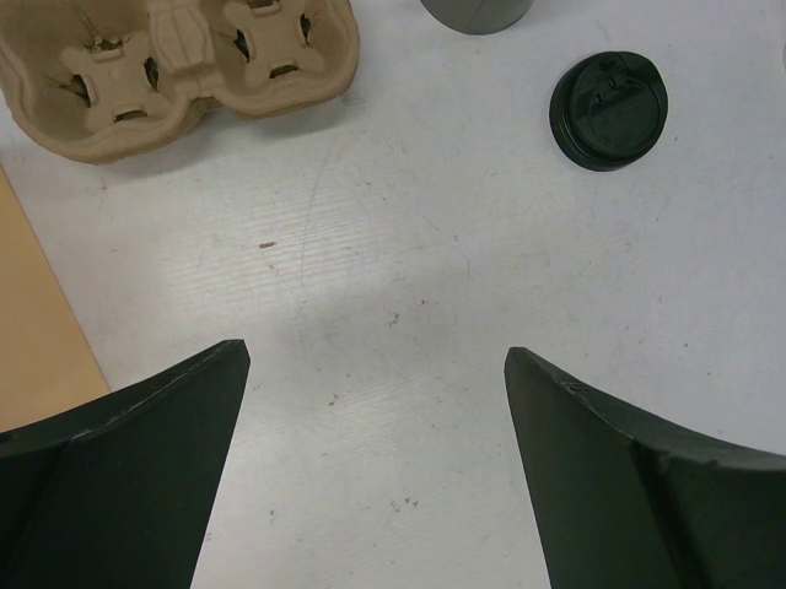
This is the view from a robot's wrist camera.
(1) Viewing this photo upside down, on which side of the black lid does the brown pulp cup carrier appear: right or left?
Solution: right
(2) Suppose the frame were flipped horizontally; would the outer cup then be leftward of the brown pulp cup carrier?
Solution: yes
